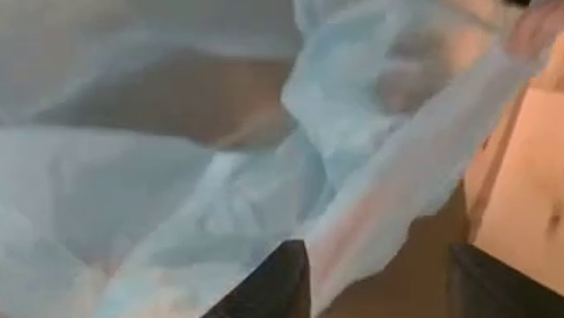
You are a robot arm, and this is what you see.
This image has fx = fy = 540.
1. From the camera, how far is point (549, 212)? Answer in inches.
Approx. 14.6in
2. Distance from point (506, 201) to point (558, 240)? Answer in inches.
Approx. 1.9in
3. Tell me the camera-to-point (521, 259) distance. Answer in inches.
Approx. 14.3in
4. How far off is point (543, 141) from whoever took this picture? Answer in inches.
Approx. 15.8in
